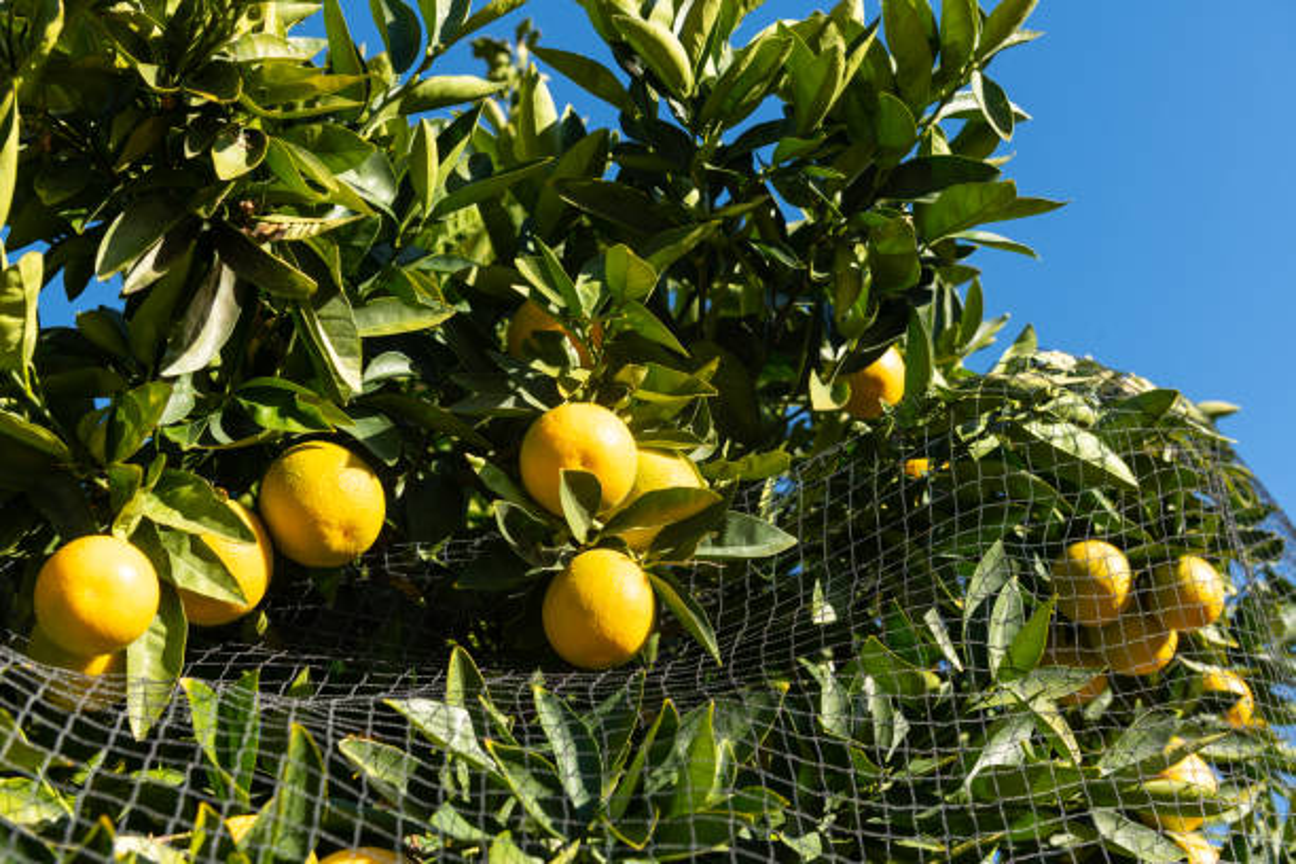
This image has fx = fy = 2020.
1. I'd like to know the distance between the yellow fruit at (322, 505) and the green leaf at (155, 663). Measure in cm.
13.8 cm.
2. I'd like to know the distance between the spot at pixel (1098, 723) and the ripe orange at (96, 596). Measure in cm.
74.7 cm.
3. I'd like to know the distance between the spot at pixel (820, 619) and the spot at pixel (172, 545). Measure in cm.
42.6 cm.
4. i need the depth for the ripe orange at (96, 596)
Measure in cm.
111.8 cm.
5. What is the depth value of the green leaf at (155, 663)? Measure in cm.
119.3 cm.
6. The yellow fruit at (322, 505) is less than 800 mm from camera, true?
Nope.
